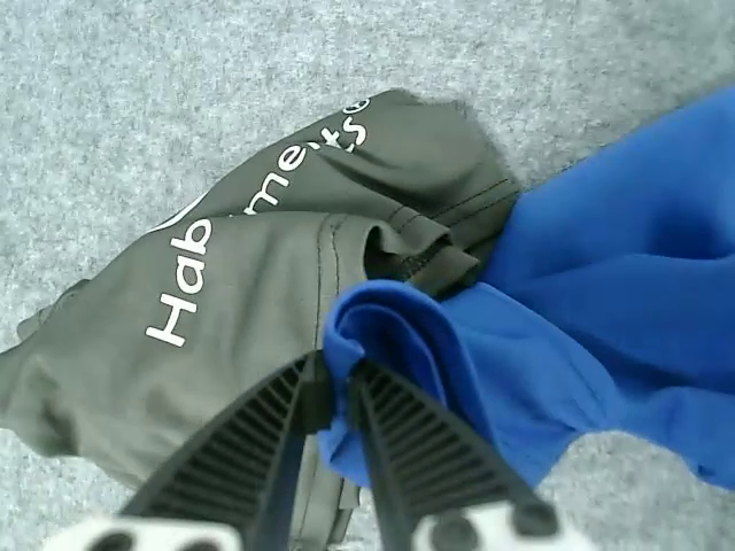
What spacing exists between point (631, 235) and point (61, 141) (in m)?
0.269

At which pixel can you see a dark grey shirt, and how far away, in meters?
(229, 287), 0.187 meters

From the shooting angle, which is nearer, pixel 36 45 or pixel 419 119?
pixel 419 119

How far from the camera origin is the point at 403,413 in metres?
0.105

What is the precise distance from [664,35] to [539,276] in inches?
4.24

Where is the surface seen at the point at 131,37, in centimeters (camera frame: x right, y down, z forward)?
(-11.6, -11.9, 25.8)

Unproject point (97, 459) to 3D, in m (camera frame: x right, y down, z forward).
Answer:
(-0.116, 0.079, 0.225)

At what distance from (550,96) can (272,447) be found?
18.2cm

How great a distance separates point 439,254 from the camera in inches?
7.36

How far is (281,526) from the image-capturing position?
3.66 inches

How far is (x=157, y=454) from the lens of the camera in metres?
0.204

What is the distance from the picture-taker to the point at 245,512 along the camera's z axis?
3.22 inches

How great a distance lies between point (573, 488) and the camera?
8.26 inches

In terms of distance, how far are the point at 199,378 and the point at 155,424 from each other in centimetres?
2.6

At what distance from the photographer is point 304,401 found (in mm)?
117

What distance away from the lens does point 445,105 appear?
215 millimetres

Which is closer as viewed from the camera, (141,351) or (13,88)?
(141,351)

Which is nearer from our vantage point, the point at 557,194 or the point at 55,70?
the point at 557,194
